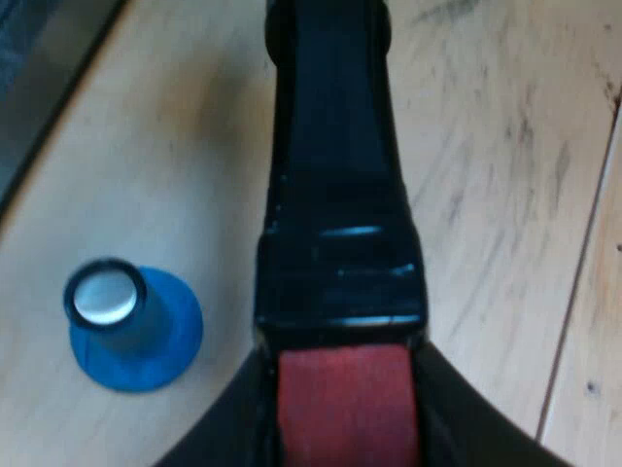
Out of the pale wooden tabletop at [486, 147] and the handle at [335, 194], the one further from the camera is the pale wooden tabletop.
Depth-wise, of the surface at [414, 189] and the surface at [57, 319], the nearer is the surface at [57, 319].
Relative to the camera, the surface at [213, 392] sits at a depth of 24.3 centimetres.
